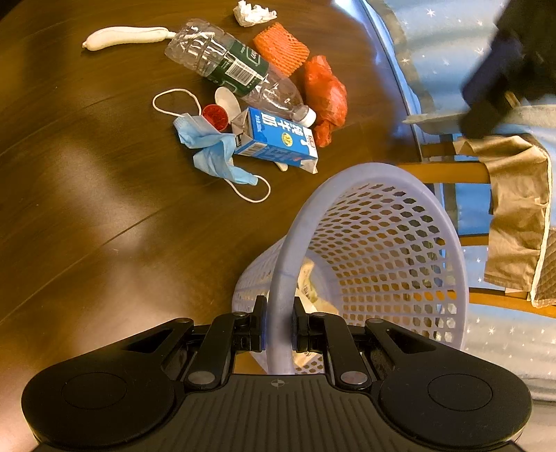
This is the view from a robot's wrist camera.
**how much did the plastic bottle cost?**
Can't tell what the bottle cost from a photo.

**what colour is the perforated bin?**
It's a pale lavender-grey.

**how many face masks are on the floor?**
just one

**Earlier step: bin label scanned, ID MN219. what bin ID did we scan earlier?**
MN219

**How much farther off is the surface at (456, 83) than the basket near (452, 243)? A rough figure will do.**
Just about 327 mm.

**Depth estimate for the spot near (87, 209), please. A rough figure will do.**
Looks like 202 mm.

